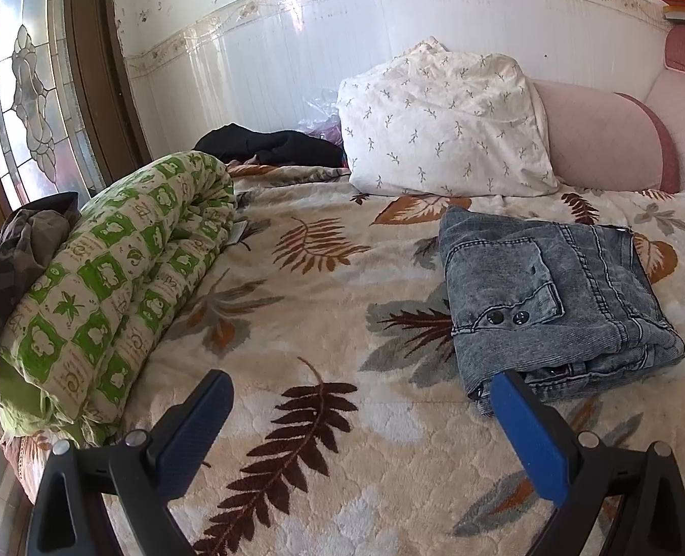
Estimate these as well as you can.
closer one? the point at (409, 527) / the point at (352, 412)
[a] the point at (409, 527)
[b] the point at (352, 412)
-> a
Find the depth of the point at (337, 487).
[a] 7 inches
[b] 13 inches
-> a
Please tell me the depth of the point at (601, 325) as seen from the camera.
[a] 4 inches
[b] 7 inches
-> b
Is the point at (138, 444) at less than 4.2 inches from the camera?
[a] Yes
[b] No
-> a
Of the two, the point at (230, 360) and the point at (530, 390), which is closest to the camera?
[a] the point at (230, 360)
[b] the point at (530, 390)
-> b
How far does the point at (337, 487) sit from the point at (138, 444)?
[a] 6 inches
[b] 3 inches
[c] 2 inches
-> a
